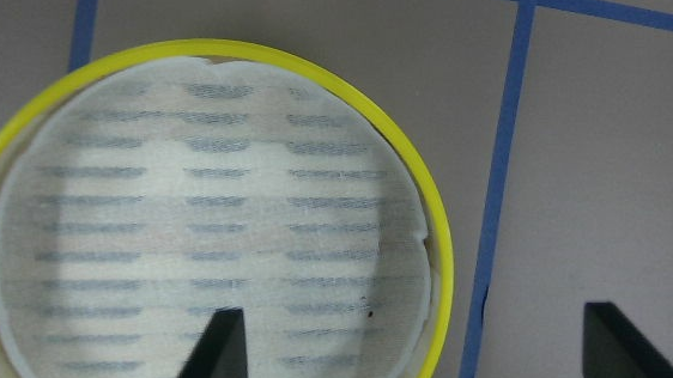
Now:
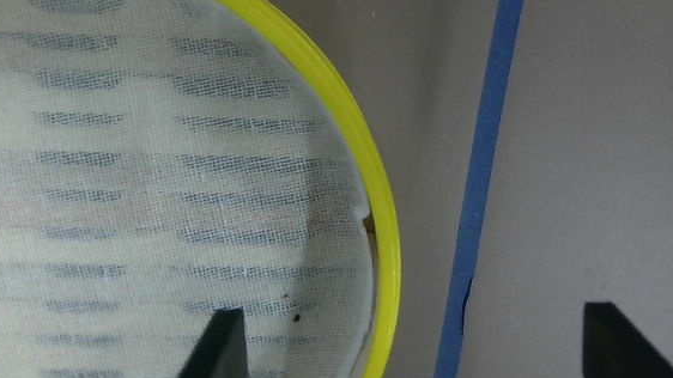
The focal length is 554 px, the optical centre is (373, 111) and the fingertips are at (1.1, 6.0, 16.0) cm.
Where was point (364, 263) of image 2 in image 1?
[421, 272]
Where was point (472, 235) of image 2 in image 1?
[488, 251]
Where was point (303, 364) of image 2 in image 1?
[374, 348]
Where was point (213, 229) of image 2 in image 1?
[312, 250]
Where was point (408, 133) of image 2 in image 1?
[442, 177]
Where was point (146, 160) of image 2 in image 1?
[266, 202]
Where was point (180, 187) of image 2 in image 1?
[289, 220]
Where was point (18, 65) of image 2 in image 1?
[177, 135]
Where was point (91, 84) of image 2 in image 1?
[229, 148]
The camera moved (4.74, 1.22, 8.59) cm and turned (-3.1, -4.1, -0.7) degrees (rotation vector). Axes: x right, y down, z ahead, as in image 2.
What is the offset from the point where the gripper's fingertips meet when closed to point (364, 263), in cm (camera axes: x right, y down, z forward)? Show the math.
Match in image 1: (421, 272)
Lens distortion: small
With the camera's turn undone = (421, 272) rotated by (3.1, 4.1, 0.7) degrees = (459, 242)
Parallax in x = 459 - 364 = 95 px
Pixels from centre = 459 - 373 = 86 px
Depth = (focal length * move right - pixels from centre * move ahead) / parallax = (554 * 4.74 - 86 * 8.59) / 95 = (2625.96 - 738.74) / 95 = 1887.22 / 95 = 19.9 cm
Right of the camera = (x - centre x) * depth / focal length = (364 - 373) * 19.9 / 554 = -0.3 cm
Down from the camera = (y - centre y) * depth / focal length = (263 - 111) * 19.9 / 554 = 5.5 cm
Offset = (right, down, depth) - fingertips = (-0.3, 5.5, 19.9) - (1.1, 6.0, 16.0) = (-1.4, -0.5, 3.9) cm
Would the fingertips close on that exact spot? no
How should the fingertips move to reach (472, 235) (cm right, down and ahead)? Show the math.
Match in image 1: (488, 251)
Lens distortion: small
With the camera's turn undone = (488, 251) rotated by (3.1, 4.1, 0.7) degrees = (527, 223)
Parallax in x = 527 - 472 = 55 px
Pixels from centre = 527 - 373 = 154 px
Depth = (focal length * move right - pixels from centre * move ahead) / parallax = (554 * 4.74 - 154 * 8.59) / 55 = (2625.96 - 1322.86) / 55 = 1303.1 / 55 = 23.7 cm
Right of the camera = (x - centre x) * depth / focal length = (472 - 373) * 23.7 / 554 = 4.2 cm
Down from the camera = (y - centre y) * depth / focal length = (235 - 111) * 23.7 / 554 = 5.3 cm
Offset = (right, down, depth) - fingertips = (4.2, 5.3, 23.7) - (1.1, 6.0, 16.0) = (3.1, -0.7, 7.7) cm
Would the fingertips close on that exact spot? no
